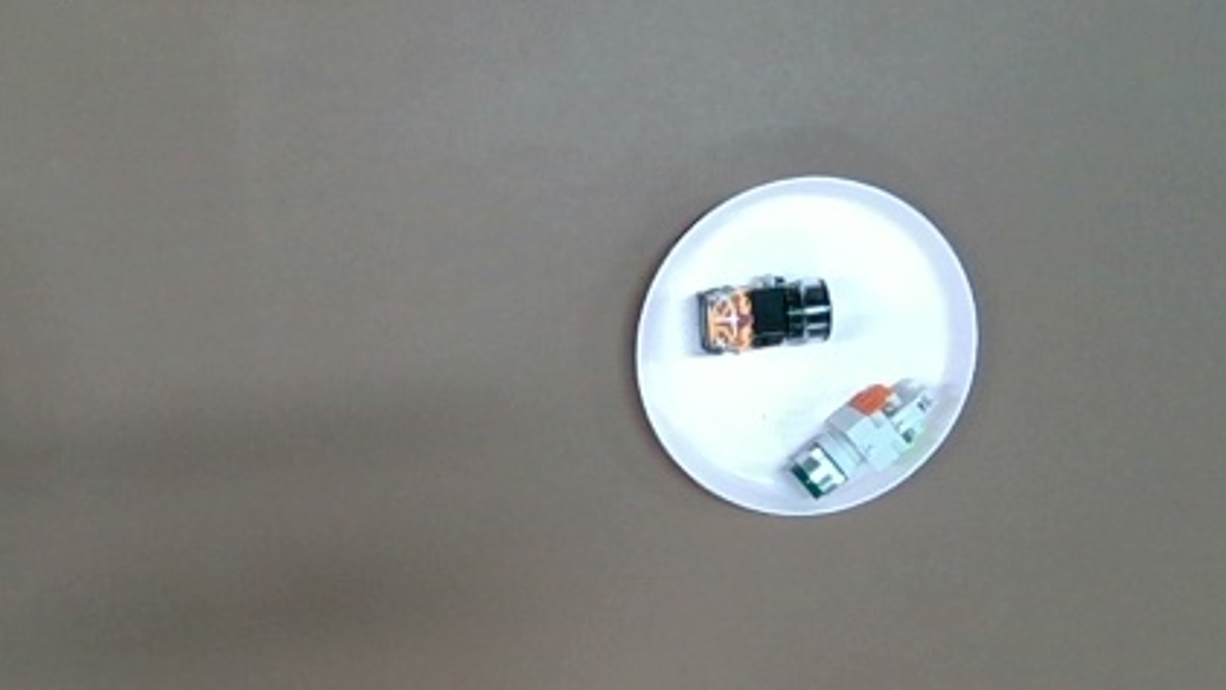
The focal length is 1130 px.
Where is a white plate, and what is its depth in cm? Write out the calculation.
Position in the image: (729, 417)
Edge pixels: (636, 346), (977, 346)
Size in pixels = 977 - 636 = 341 px
Actual size ≈ 18.5 cm
Distance = focal length · actual size / size in pixels = 1130 · 18.5 / 341 = 61.3 cm
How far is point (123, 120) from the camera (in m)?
0.617
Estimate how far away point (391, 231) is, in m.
0.625
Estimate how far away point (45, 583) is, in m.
0.675
